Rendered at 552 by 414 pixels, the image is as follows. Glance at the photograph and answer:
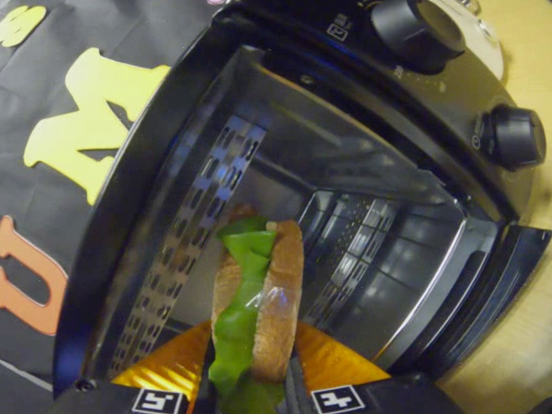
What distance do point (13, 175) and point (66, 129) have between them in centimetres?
20.9

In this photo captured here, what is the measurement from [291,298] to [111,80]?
2.015 feet

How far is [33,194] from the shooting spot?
1.451 feet

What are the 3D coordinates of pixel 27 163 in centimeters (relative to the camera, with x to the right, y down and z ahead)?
(-58.2, -12.7, 43.1)

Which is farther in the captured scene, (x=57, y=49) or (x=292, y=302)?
(x=57, y=49)

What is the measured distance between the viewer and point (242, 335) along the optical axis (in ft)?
0.298

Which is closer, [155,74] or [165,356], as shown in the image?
[165,356]

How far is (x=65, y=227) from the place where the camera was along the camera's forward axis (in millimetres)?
465

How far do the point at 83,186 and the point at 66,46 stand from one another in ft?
1.450

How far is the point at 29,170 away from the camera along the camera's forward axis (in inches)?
17.10

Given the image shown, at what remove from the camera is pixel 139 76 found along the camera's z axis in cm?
45.8

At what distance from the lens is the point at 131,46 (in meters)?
0.441

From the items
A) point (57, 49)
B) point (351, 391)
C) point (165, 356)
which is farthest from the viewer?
point (57, 49)

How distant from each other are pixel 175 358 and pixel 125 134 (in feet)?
1.729

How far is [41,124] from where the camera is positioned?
0.427 m

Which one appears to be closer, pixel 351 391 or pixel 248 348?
pixel 351 391

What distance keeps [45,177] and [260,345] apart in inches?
25.26

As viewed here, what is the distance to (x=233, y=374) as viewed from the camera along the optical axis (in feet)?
0.265

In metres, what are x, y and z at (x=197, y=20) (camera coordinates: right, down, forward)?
(-0.153, -0.478, 0.449)

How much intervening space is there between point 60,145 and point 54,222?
0.203 metres

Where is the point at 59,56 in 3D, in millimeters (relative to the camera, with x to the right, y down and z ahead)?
(-521, -446, 406)

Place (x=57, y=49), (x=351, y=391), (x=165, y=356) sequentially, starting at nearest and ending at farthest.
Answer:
1. (x=351, y=391)
2. (x=165, y=356)
3. (x=57, y=49)

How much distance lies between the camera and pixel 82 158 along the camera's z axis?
18.17 inches
